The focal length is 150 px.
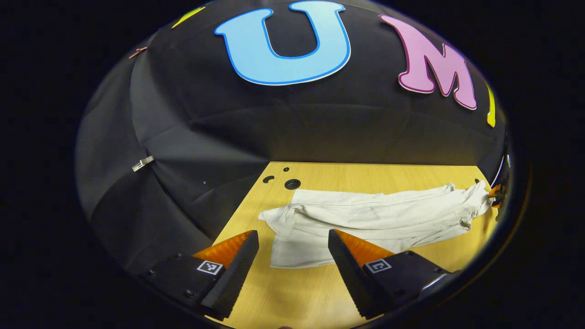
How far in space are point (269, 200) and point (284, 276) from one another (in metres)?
0.25

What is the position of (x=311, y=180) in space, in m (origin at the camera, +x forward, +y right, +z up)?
(0.481, 0.061, -0.052)

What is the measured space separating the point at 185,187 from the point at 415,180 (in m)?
0.90

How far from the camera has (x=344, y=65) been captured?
229 mm

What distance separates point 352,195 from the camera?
15.03 inches

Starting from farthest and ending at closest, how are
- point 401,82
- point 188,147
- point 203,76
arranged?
point 188,147 > point 203,76 > point 401,82

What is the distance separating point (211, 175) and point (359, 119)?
600 millimetres

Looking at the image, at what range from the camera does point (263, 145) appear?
0.52 m

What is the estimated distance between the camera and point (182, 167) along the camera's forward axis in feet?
1.58

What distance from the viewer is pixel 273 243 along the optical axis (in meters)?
0.29

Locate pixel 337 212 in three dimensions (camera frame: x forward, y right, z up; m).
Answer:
(0.336, 0.112, -0.129)

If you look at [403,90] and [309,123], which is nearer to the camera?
[403,90]

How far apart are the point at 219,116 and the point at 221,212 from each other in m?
0.51

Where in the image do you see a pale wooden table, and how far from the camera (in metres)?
(365, 171), 0.471 metres

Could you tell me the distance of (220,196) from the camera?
0.61m

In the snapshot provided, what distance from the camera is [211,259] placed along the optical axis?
74 millimetres

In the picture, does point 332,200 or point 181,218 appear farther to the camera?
point 181,218

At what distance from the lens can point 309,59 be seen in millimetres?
232
